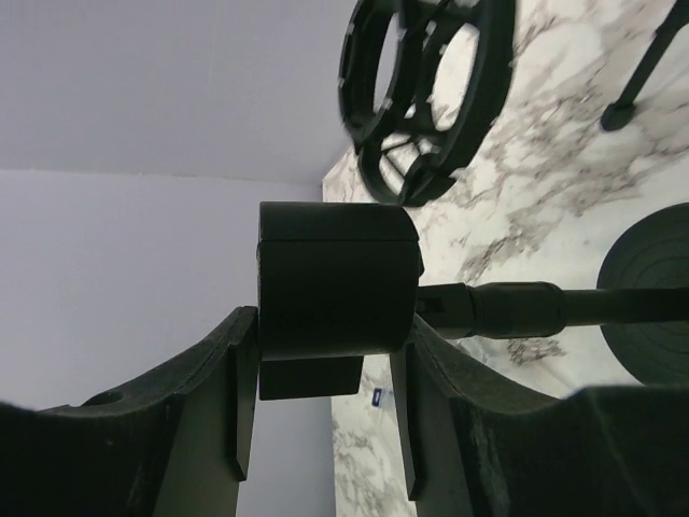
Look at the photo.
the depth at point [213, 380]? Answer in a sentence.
The distance between the lens and point [213, 380] is 3.4 inches.
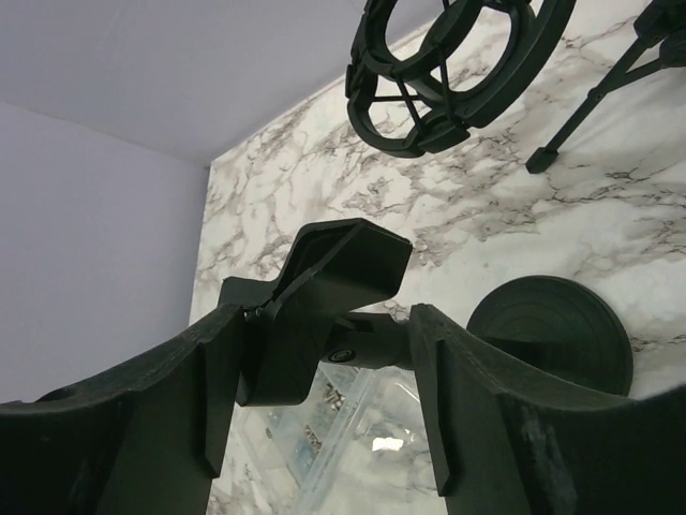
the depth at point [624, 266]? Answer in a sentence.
The distance between the lens and point [624, 266] is 10.2 inches.
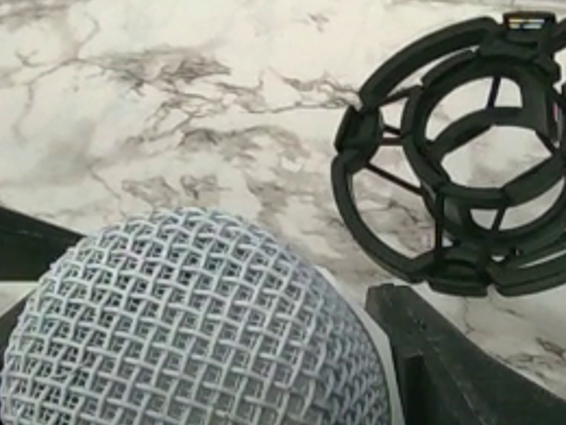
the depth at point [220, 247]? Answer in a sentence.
The distance between the lens and point [220, 247] is 3.9 inches.
